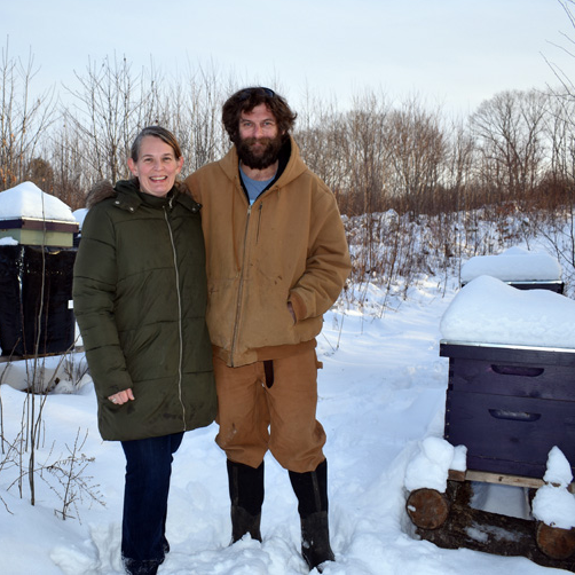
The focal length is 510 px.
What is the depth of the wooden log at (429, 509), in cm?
271.9
